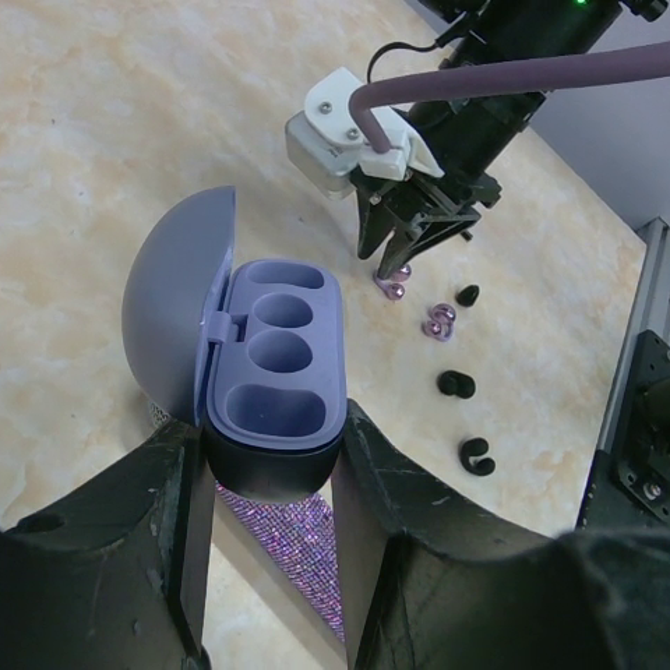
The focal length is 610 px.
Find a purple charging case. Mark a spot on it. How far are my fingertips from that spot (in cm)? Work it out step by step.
Where the fingertips would meet: at (270, 413), depth ≈ 14.9 cm
Purple charging case: at (229, 334), depth ≈ 12.3 cm
Ahead = object depth - fingertip depth = 12.3 - 14.9 = -2.6 cm
Right of the fingertips ≈ -0.8 cm
Down from the fingertips ≈ -1.9 cm
Straight-line distance = sqrt(ahead^2 + right^2 + down^2) = sqrt((-2.6)^2 + (-0.8)^2 + (-1.9)^2) = 3.3 cm
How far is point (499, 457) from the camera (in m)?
0.438
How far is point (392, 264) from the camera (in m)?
0.413
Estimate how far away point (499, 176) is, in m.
0.603
